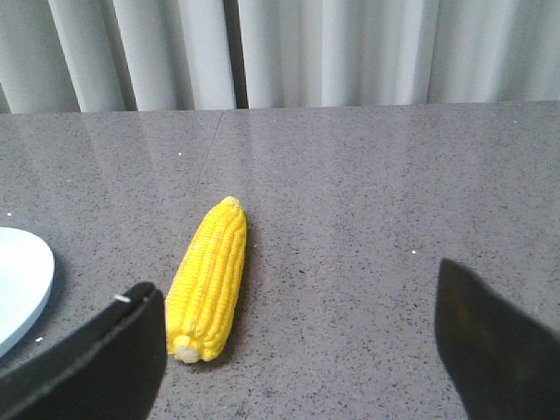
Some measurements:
Would a rightward sideways sweep of the gripper, in the camera's view, be the direction that could clip the corn?
=> no
Which vertical line of a 3x3 composition grid lies closer to the plate at column 25, row 256: right or left?
=> left
